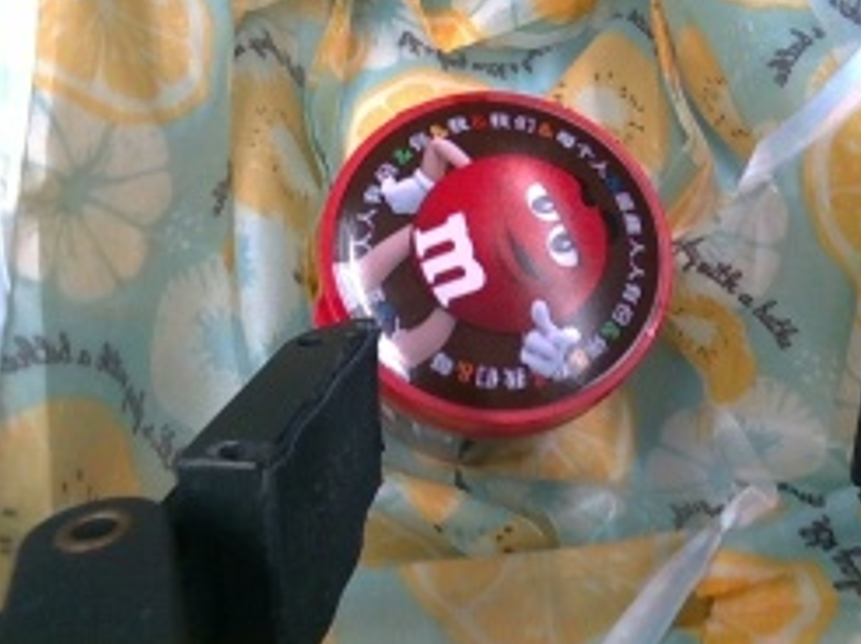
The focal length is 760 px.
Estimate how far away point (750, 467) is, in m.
0.18
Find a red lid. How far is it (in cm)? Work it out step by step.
Position in the image: (491, 236)
Edge pixels: (369, 138), (614, 383)
Size in the image = √((614 - 369)² + (383 - 138)²) = 346 px
Actual size ≈ 6.3 cm
Distance = focal length · actual size / size in the image = 760 · 6.3 / 346 = 13.8 cm
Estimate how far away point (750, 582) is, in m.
0.13
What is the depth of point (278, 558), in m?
0.07
